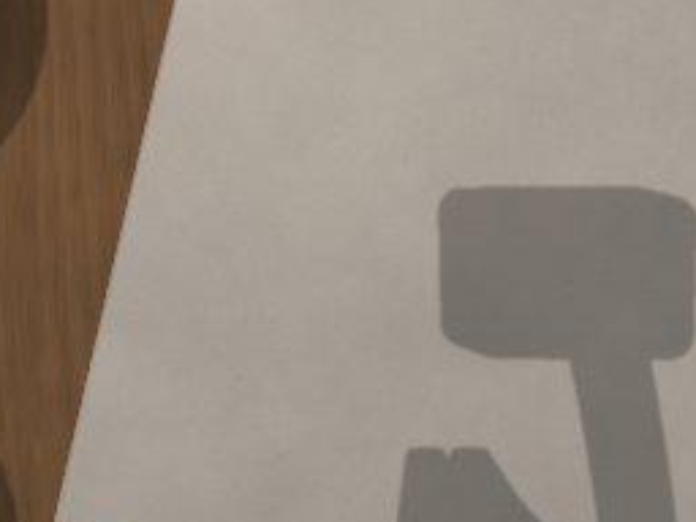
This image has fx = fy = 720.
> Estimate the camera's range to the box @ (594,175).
5.9 inches
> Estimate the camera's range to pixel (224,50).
5.6 inches
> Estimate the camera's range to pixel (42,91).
7.3 inches
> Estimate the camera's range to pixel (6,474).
8.3 inches
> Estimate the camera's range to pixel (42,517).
8.5 inches
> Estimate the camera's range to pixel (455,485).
6.5 inches
